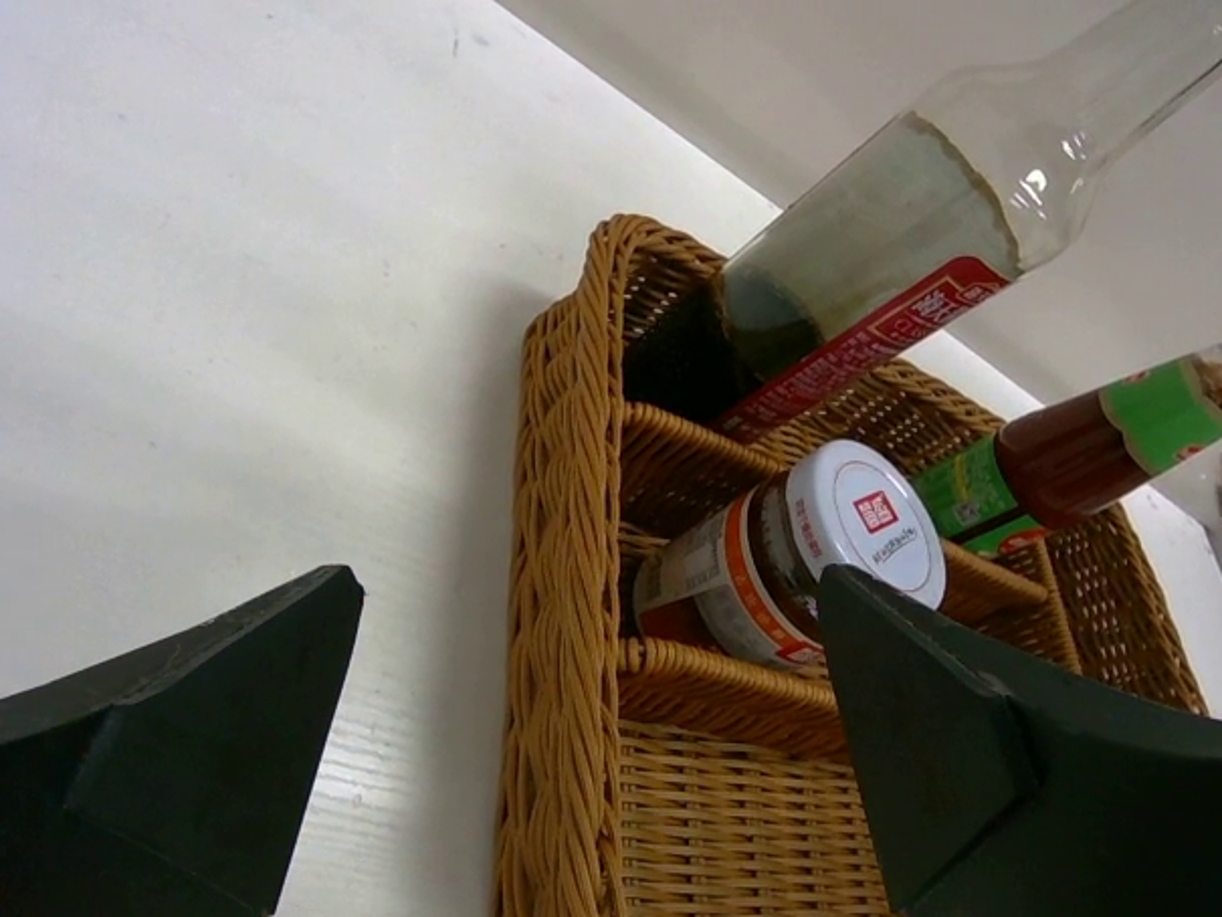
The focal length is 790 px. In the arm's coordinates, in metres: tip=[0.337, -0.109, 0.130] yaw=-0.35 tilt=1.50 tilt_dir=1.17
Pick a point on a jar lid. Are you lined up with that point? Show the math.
Jar lid: at (859, 516)
Going straight down, the gripper lands at: (364, 737)
Offset right in the picture ~ 0.104 m
Offset up in the picture ~ 0.059 m
Picture right, in the arm's axes = (cos(yaw), sin(yaw)) = (cos(-0.35), sin(-0.35)) = (0.939, -0.343)
Picture up, in the arm's axes = (-sin(yaw), cos(yaw)) = (0.343, 0.939)
Move = offset right * picture right + offset up * picture up = 0.104 * (0.939, -0.343) + 0.059 * (0.343, 0.939) = (0.118, 0.020) m
Target = tip + move = (0.337, -0.109) + (0.118, 0.020) = (0.455, -0.089) m
Length of the move = sqrt(0.118**2 + 0.020**2) = 0.120 m
Lined up (within 0.02 m)? 0.120 >= 0.02, so no
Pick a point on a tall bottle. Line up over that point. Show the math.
Tall bottle: at (968, 192)
Going straight down, the gripper lands at: (364, 737)
Offset right in the picture ~ 0.089 m
Offset up in the picture ~ 0.127 m
Picture right, in the arm's axes = (cos(yaw), sin(yaw)) = (cos(-0.35), sin(-0.35)) = (0.939, -0.343)
Picture up, in the arm's axes = (-sin(yaw), cos(yaw)) = (0.343, 0.939)
Move = offset right * picture right + offset up * picture up = 0.089 * (0.939, -0.343) + 0.127 * (0.343, 0.939) = (0.127, 0.089) m
Target = tip + move = (0.337, -0.109) + (0.127, 0.089) = (0.464, -0.020) m
Length of the move = sqrt(0.127**2 + 0.089**2) = 0.155 m
Lined up before the move (within 0.02 m)? 0.155 >= 0.02, so no
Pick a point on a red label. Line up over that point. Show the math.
Red label: at (968, 281)
Going straight down, the gripper lands at: (364, 737)
Offset right in the picture ~ 0.103 m
Offset up in the picture ~ 0.113 m
Picture right, in the arm's axes = (cos(yaw), sin(yaw)) = (cos(-0.35), sin(-0.35)) = (0.939, -0.343)
Picture up, in the arm's axes = (-sin(yaw), cos(yaw)) = (0.343, 0.939)
Move = offset right * picture right + offset up * picture up = 0.103 * (0.939, -0.343) + 0.113 * (0.343, 0.939) = (0.135, 0.071) m
Target = tip + move = (0.337, -0.109) + (0.135, 0.071) = (0.472, -0.038) m
Length of the move = sqrt(0.135**2 + 0.071**2) = 0.153 m
Lined up before the move (within 0.02 m)? 0.153 >= 0.02, so no
